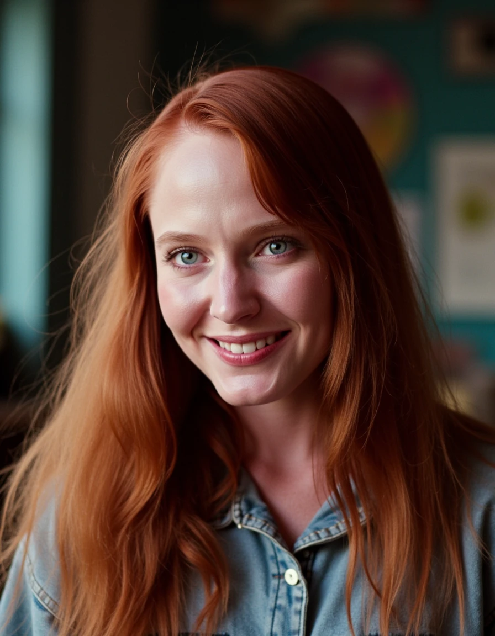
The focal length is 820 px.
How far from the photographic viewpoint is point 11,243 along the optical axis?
3812 mm

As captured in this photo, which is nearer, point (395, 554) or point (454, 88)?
point (395, 554)

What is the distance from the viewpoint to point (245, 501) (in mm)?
1208

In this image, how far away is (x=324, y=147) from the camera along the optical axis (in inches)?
42.6

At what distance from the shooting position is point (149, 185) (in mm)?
1143

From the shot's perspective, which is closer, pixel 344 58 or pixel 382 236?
pixel 382 236

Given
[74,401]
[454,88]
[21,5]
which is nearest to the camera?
[74,401]

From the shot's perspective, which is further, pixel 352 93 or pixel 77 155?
pixel 352 93

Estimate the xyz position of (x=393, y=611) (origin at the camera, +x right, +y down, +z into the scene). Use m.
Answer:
(0.20, 0.40, 1.12)

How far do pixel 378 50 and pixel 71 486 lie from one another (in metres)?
4.09

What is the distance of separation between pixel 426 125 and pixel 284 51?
95 centimetres

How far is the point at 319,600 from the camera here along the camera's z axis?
115cm

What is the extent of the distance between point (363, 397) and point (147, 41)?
141 inches

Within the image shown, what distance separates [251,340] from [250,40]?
4.12 m

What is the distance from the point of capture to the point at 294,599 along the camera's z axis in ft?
3.74

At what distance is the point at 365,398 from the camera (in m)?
1.17

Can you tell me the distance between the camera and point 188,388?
4.20 ft

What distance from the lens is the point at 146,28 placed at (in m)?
4.30

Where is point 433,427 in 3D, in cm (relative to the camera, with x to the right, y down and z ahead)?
(27, 16, 120)

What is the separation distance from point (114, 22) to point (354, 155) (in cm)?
334

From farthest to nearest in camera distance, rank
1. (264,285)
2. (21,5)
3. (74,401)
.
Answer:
(21,5) → (74,401) → (264,285)

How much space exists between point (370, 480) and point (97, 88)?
129 inches

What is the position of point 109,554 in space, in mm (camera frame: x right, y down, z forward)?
(-198, 339, 1172)
